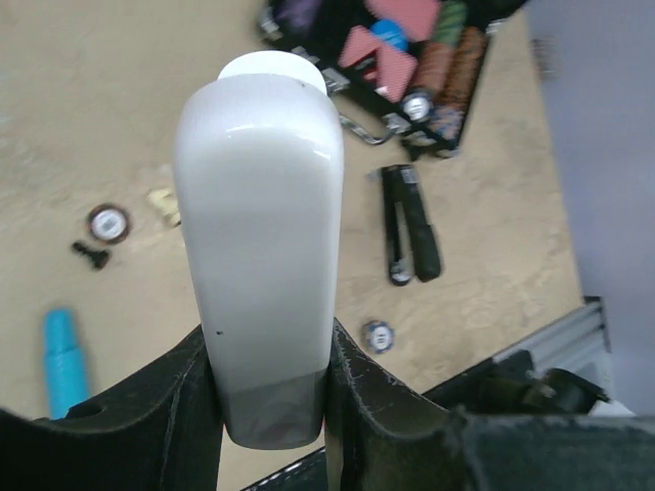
Give me the depth of the point at [449, 262]. Report lengths in millimeters.
622

What's the camera's distance to the point at [430, 285]? Report lengths in millimeters.
603

From where the camera is, is the point at [15, 151] the more distant one compared to the point at [322, 169]?
Yes

need distance the point at [449, 262] to the point at [570, 84]
Report lengths in millimeters.
380

Estimate depth: the point at [139, 241]. Report lengths in millimeters.
420

Straight-line distance, the point at [40, 48] to the point at [322, 169]? Report lengths in millimeters.
446

